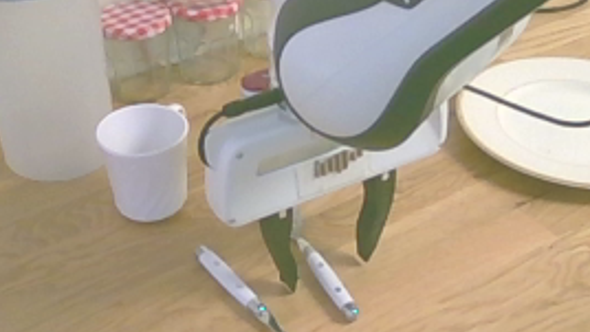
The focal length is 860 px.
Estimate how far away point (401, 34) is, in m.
0.419
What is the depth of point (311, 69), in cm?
45.0
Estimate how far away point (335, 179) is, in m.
0.658
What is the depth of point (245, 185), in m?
0.619
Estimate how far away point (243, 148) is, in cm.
59.9
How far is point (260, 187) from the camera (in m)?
0.627
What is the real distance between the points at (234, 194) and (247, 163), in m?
0.026
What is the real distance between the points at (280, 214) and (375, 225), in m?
0.101
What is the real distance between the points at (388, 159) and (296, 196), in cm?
8.3
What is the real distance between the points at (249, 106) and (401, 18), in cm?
20.3
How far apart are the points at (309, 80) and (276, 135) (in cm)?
15.6
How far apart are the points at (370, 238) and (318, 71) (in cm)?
31.3
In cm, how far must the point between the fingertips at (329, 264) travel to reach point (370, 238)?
4.2
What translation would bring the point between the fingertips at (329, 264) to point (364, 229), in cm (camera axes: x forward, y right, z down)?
0.7, 3.1, -3.0
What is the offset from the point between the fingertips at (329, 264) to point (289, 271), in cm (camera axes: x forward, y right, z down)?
-3.6, -3.4, 0.2
